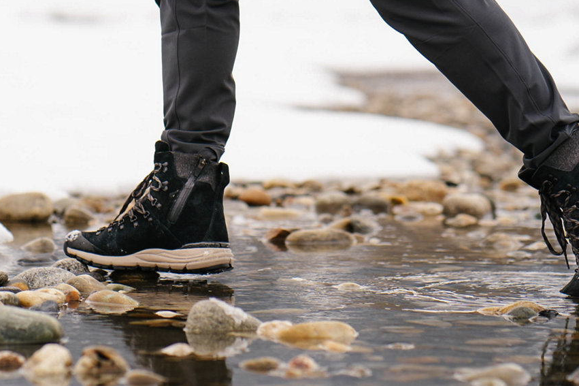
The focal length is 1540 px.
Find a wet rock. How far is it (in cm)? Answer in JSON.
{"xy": [309, 334], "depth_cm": 236.0}
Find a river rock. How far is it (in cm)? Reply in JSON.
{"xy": [13, 326], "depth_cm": 232.7}
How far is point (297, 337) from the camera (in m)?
2.358
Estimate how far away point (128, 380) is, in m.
2.157
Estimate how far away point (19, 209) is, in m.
3.653
